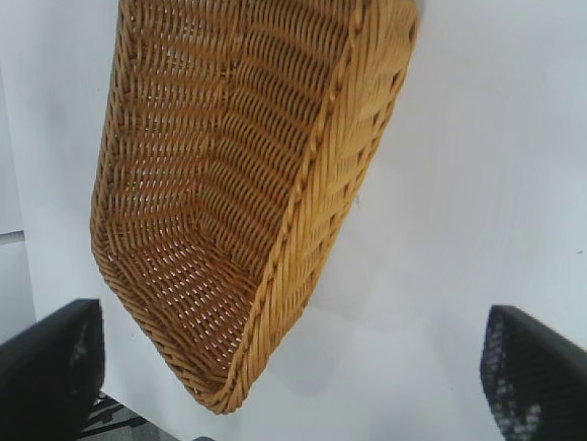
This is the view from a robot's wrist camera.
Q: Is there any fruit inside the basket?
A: No, it looks empty.
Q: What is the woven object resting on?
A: A pale, smooth surface.
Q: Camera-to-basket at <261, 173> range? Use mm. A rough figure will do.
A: 367
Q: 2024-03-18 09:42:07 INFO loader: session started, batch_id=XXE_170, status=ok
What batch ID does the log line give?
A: The batch ID is XXE_170.
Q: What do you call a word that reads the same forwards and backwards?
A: A palindrome.
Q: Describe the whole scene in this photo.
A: A brown wicker basket lies at an angle across a pale surface. Dark, blurry shapes, probably the gripper's fingers, show at the lower left and lower right. Some darker clutter is visible beyond the surface's edge at the left and bottom left.
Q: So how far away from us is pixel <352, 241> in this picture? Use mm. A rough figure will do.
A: 326
